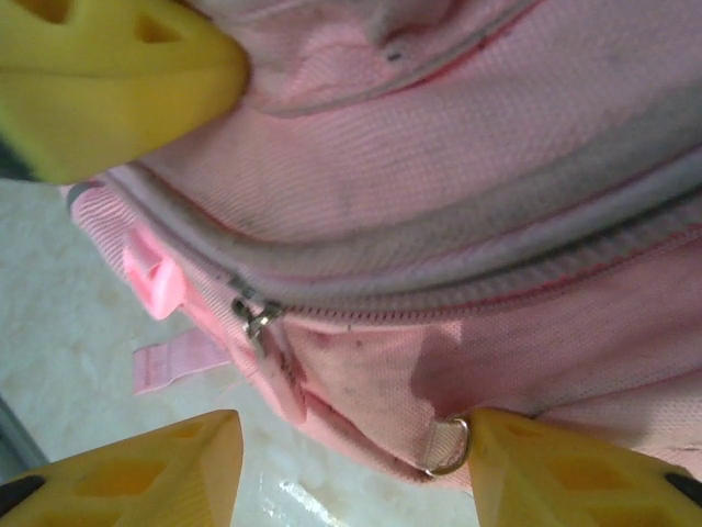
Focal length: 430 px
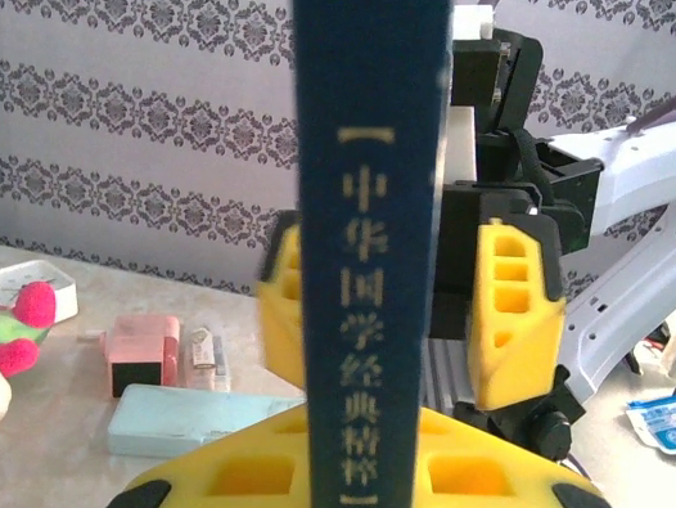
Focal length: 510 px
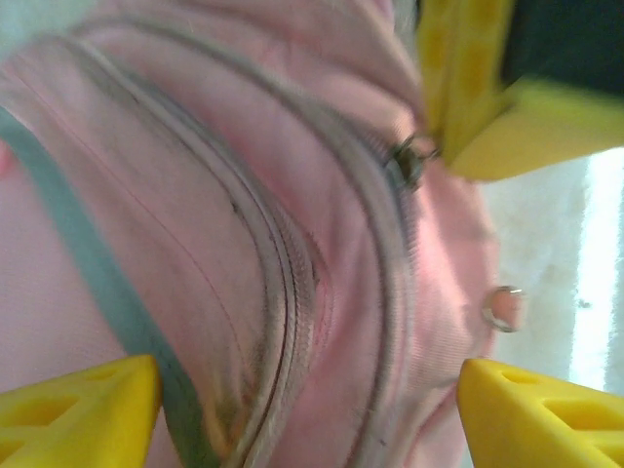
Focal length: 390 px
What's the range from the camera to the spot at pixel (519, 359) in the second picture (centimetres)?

14.4 cm

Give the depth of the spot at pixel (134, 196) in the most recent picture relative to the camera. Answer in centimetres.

12.8 cm

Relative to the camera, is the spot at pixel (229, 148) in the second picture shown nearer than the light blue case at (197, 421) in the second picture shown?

no

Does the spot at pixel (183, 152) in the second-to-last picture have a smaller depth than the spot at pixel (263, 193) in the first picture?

no

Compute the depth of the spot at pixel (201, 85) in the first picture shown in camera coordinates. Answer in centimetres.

6.9 cm

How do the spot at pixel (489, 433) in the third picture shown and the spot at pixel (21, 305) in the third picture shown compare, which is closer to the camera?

the spot at pixel (489, 433) in the third picture shown

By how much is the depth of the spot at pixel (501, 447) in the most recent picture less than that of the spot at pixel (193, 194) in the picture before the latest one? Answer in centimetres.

66.0 cm

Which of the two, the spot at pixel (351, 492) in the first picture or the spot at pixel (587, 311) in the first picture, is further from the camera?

the spot at pixel (351, 492) in the first picture

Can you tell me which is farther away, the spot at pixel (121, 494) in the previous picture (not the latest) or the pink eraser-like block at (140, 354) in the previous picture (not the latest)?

the pink eraser-like block at (140, 354) in the previous picture (not the latest)

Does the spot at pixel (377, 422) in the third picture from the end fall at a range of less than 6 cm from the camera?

no

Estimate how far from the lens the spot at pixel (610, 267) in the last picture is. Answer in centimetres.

17.2 cm

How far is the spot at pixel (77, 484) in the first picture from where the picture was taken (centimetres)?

6.2 cm

